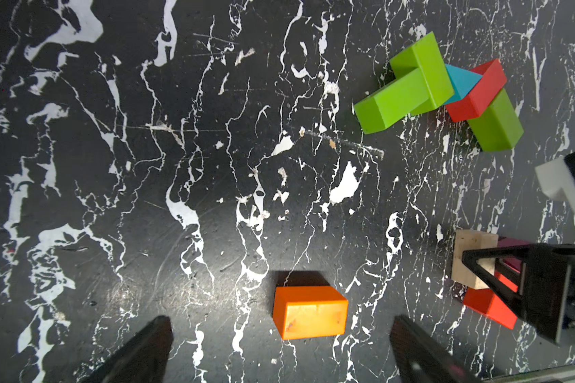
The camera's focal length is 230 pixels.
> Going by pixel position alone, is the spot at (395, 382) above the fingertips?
no
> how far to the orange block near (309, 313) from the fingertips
3.9 in
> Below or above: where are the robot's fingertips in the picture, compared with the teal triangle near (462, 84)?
below
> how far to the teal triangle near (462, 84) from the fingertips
10.7 in
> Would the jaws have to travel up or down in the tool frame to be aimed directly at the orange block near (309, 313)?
down
